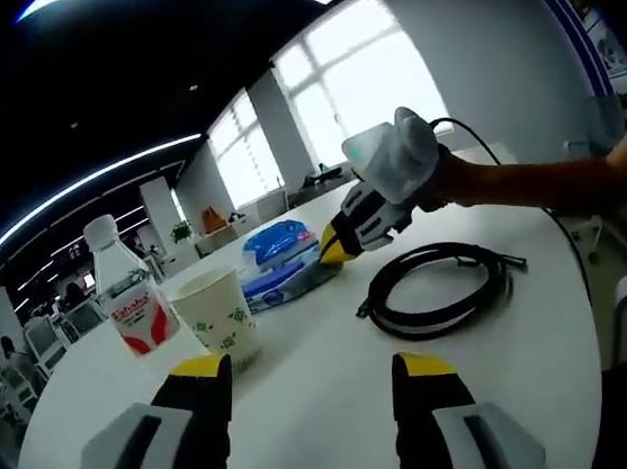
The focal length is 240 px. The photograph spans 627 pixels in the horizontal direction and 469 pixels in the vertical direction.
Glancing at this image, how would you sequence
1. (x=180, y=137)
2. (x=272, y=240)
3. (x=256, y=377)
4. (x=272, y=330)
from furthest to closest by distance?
(x=180, y=137) > (x=272, y=240) > (x=272, y=330) > (x=256, y=377)

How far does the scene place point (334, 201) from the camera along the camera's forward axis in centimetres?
93.4

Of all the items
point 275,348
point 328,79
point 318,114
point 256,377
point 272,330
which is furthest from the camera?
point 318,114

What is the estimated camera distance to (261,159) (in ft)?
13.007

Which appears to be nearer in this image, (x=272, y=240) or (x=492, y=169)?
(x=492, y=169)

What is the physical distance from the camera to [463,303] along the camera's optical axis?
0.140 meters

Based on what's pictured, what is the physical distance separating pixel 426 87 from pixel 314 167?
1887 millimetres

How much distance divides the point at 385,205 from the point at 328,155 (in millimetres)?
3089

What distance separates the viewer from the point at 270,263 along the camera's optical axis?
436mm

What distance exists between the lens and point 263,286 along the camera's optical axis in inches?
12.43

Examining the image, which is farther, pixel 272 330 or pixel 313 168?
pixel 313 168

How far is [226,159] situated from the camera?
4596mm

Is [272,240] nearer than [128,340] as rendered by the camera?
No

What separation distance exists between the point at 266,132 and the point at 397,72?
7.532ft

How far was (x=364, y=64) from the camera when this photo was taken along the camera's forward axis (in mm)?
2206

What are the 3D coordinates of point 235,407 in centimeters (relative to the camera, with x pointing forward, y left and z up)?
(14.5, 6.3, -13.8)

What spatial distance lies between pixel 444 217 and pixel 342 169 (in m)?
2.800

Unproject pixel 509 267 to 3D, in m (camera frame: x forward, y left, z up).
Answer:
(0.171, -0.190, -0.030)

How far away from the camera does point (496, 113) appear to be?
1514 millimetres

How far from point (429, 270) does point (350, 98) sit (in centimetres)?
289.5

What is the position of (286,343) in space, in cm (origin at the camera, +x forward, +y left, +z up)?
(21.2, 2.7, -10.5)

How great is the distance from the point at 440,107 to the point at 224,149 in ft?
13.481

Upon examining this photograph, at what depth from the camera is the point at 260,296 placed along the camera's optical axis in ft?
0.978
